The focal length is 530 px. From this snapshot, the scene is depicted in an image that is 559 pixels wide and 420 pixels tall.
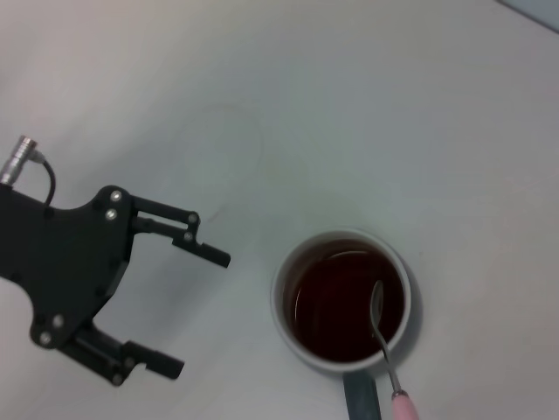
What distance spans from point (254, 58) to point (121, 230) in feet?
0.80

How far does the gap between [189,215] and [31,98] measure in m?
0.31

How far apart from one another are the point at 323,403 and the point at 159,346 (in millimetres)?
129

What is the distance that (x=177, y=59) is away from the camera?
0.47m

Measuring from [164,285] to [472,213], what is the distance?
0.773ft

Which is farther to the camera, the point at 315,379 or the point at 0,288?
the point at 0,288

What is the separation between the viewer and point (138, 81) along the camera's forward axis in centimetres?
47.3

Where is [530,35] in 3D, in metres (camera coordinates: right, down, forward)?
(0.186, -0.133, 0.406)

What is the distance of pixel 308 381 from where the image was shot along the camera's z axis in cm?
36.6

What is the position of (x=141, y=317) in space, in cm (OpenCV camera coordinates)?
(-11.1, 8.1, 40.7)

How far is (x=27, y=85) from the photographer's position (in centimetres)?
49.9

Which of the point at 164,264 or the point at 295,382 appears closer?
the point at 295,382

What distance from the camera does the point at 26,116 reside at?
1.602ft

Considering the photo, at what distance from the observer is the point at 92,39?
49.8 centimetres

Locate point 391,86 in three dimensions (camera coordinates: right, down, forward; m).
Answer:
(0.084, -0.098, 0.418)

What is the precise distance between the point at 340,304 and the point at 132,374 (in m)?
0.16

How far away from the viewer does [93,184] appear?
0.45 metres

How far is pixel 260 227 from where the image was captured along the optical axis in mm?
407

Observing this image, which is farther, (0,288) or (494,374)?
(0,288)

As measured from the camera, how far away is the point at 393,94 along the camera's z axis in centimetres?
41.6

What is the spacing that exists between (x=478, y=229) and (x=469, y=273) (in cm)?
3.2
